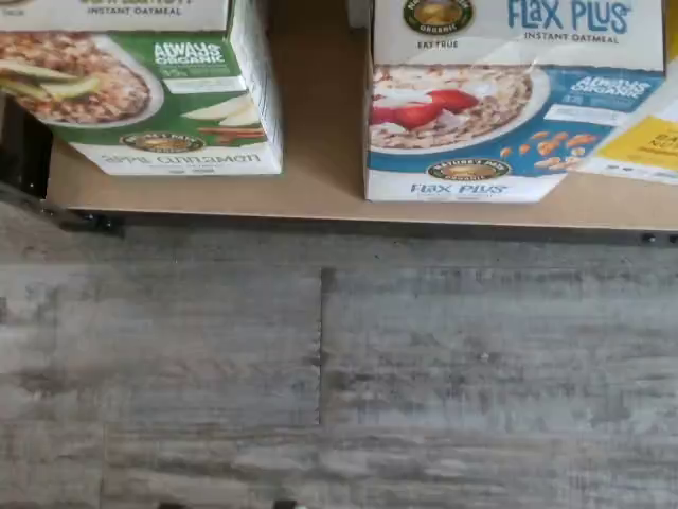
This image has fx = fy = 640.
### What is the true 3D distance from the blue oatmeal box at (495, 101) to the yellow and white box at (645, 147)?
The distance separating the blue oatmeal box at (495, 101) and the yellow and white box at (645, 147) is roughly 0.145 meters.

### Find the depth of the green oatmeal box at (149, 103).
Measured from the camera, the green oatmeal box at (149, 103) is 0.331 meters away.

